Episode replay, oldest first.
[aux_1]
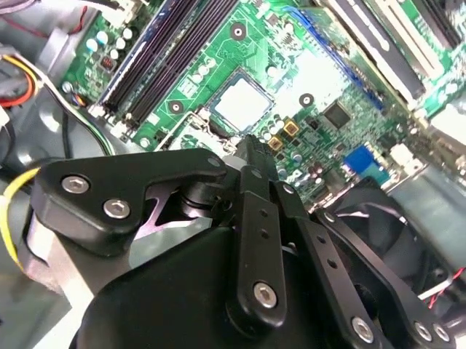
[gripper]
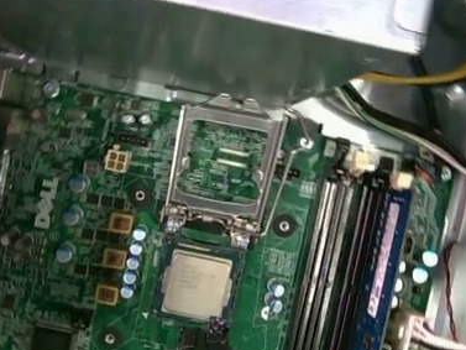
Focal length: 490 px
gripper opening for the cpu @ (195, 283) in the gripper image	3.3 cm
